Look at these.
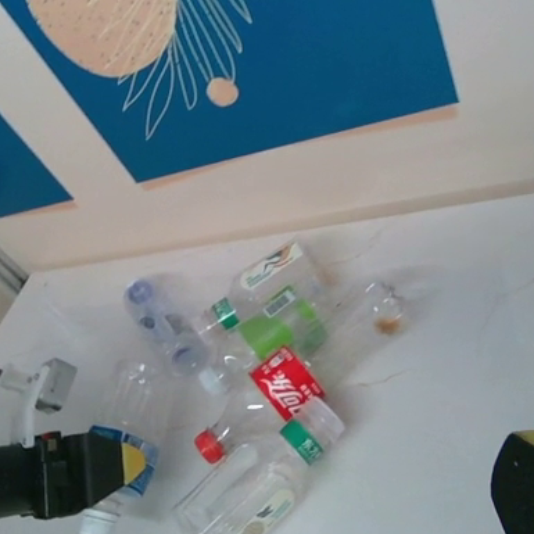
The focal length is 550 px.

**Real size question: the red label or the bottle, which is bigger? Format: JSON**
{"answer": "bottle"}

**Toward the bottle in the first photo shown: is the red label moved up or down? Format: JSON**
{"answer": "down"}

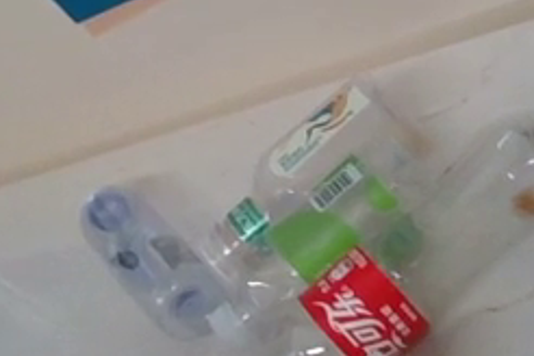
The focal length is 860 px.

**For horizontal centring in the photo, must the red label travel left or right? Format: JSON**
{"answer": "left"}

